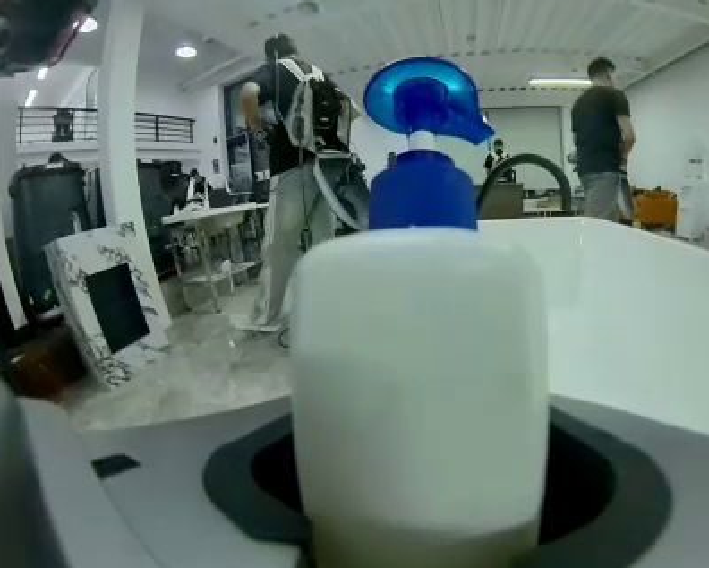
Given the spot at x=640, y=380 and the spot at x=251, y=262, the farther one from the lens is the spot at x=251, y=262.
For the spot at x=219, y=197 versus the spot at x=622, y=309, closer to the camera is the spot at x=622, y=309.
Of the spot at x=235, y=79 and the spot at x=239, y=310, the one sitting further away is the spot at x=235, y=79.
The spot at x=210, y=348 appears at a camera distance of 1.67m.
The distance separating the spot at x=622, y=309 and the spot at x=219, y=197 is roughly 4.40m.
